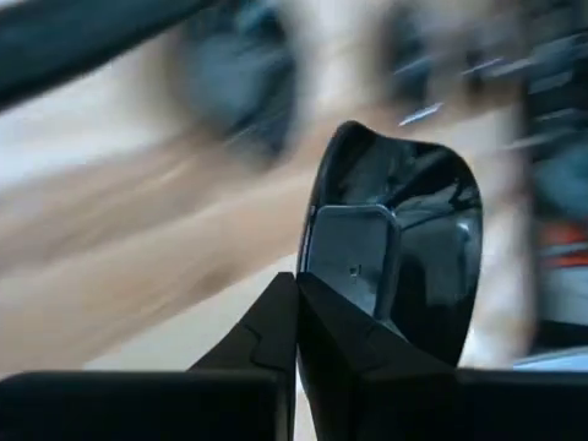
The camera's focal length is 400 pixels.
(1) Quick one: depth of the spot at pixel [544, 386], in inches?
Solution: roughly 1.5 in
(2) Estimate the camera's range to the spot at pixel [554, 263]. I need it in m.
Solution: roughly 0.635 m
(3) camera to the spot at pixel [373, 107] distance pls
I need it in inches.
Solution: roughly 12.2 in
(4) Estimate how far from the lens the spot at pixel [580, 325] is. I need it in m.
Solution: roughly 0.632 m
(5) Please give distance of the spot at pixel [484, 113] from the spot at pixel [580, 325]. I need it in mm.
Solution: roughly 384 mm
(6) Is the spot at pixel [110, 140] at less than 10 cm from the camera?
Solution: no
